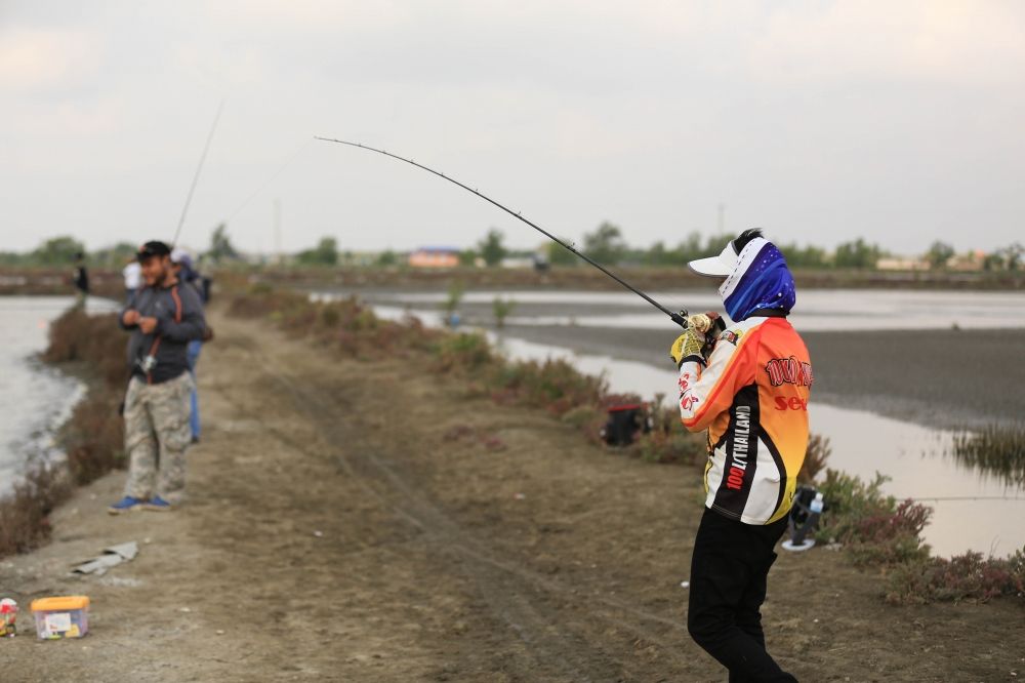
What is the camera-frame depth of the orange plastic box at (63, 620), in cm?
609.0
